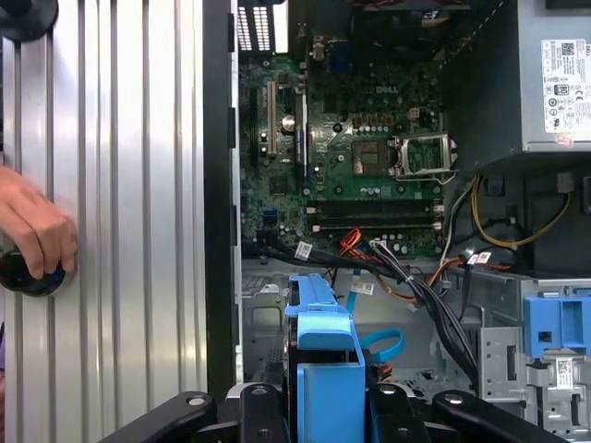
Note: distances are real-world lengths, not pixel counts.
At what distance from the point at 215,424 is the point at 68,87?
491 mm

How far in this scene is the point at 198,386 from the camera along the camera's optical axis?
45.0 cm

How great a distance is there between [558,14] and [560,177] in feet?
0.51

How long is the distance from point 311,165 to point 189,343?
0.26m

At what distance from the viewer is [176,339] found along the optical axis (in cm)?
45.0

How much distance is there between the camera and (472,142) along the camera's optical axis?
38.2cm

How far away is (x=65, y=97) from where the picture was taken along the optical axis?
452mm

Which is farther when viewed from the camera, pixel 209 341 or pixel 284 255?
pixel 284 255

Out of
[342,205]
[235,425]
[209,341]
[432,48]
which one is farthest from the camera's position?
[342,205]

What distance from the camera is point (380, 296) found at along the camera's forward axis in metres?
0.45

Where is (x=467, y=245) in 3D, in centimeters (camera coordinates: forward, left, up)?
(44.7, -21.3, -2.4)

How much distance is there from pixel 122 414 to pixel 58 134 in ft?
1.17

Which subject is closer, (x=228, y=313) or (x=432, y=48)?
(x=228, y=313)

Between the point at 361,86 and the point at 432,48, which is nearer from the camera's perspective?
the point at 432,48

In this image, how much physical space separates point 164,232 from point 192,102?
0.17 metres

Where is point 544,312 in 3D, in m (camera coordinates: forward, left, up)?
(0.283, -0.196, -0.068)

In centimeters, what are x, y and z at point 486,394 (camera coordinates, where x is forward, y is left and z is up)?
(29.2, -15.5, -13.6)

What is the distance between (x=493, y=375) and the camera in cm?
29.2

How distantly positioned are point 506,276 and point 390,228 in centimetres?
13.9

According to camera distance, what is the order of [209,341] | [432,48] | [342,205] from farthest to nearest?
1. [342,205]
2. [432,48]
3. [209,341]

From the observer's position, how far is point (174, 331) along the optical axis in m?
0.45

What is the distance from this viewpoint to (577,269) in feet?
1.24

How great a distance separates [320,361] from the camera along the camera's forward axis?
11.8 centimetres
